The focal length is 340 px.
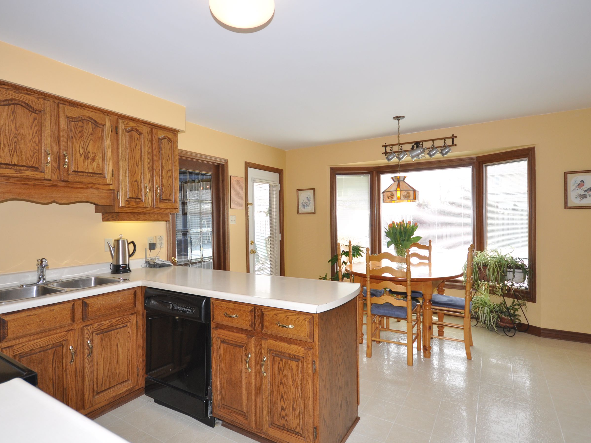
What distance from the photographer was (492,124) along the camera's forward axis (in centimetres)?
405

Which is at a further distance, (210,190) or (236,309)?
(210,190)

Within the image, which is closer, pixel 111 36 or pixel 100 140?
pixel 111 36

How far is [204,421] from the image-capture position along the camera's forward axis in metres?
2.23

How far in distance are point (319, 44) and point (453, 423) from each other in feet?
8.58

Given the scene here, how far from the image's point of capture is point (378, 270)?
10.4 ft

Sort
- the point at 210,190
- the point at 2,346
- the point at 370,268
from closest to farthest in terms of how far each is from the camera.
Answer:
the point at 2,346 < the point at 370,268 < the point at 210,190

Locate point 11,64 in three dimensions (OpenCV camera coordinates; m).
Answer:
(-1.80, -0.99, 2.07)

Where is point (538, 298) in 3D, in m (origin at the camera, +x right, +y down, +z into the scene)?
(2.75, 0.87, 3.91)

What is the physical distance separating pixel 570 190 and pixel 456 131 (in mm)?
1349

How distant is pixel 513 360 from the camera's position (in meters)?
3.19

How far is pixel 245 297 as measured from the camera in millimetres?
1975

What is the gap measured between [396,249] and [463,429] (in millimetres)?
1730

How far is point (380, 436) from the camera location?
2132 mm

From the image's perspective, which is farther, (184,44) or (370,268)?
(370,268)

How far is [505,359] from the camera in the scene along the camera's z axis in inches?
127

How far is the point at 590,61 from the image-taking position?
2.52 metres

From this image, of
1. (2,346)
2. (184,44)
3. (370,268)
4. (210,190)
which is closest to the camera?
(2,346)

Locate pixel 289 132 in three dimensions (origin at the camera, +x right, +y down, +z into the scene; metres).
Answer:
(-0.08, -1.16, 4.38)

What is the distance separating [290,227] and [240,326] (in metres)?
3.41

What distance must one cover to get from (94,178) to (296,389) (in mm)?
2109

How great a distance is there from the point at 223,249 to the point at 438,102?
2879 mm

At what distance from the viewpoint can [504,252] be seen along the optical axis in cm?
424
